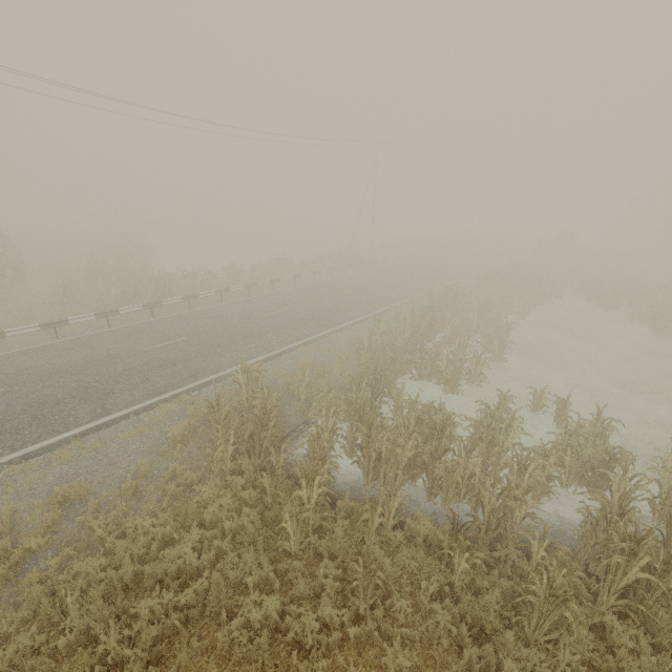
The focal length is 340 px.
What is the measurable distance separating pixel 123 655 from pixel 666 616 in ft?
26.1

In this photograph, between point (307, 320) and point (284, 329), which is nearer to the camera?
point (284, 329)

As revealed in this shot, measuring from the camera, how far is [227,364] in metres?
12.6

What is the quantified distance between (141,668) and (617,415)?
1498 centimetres

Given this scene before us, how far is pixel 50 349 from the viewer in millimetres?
13195

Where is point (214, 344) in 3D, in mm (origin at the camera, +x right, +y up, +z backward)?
(-5053, -372, -14000)

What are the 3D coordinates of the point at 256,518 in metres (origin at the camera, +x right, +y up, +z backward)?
(-1.59, -3.64, -6.72)

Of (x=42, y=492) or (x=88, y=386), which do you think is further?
(x=88, y=386)

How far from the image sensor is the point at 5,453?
804 cm

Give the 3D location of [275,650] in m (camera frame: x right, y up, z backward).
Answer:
(-0.90, -4.71, -5.04)

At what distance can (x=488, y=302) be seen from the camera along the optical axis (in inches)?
790

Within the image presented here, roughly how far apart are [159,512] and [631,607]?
28.2ft

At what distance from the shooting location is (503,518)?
20.6 ft

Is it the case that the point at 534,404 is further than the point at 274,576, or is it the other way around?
the point at 534,404

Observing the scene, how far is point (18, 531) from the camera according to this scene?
6.39 m

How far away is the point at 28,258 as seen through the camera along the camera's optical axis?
28.8 meters

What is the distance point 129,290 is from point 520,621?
20.2 metres

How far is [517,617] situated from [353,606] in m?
2.44

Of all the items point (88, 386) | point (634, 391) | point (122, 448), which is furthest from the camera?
point (634, 391)

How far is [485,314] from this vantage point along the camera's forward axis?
57.8ft

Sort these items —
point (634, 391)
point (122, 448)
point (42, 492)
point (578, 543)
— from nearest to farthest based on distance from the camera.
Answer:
1. point (578, 543)
2. point (42, 492)
3. point (122, 448)
4. point (634, 391)
